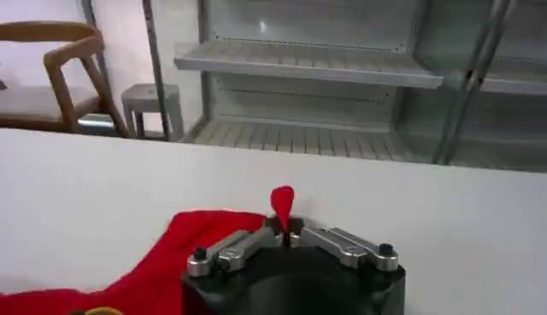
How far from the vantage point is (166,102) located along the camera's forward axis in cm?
96.6

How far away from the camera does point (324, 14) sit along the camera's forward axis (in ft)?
3.803

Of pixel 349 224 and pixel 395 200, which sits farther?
pixel 395 200

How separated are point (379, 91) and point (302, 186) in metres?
1.126

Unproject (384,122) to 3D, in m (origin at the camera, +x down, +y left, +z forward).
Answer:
(-0.189, -0.506, 1.332)

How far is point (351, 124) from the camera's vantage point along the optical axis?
53.34 inches

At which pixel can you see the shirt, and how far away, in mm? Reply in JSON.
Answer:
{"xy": [172, 256], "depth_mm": 197}

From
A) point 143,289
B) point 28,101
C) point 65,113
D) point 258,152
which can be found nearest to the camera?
point 143,289

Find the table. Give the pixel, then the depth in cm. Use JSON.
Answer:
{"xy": [445, 231], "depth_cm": 23.0}

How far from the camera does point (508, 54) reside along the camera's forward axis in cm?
85.6

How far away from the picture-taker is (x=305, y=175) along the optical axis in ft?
0.953

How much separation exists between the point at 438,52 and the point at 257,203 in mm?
1062

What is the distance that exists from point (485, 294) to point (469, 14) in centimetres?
94.5

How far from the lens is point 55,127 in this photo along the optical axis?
112.2cm

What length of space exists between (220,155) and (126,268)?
156 mm

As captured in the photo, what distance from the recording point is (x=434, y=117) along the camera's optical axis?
102.4cm

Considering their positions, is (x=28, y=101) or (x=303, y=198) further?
(x=28, y=101)

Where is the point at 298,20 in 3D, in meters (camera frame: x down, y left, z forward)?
(-0.596, -0.091, 1.179)

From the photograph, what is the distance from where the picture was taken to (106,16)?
1490 millimetres
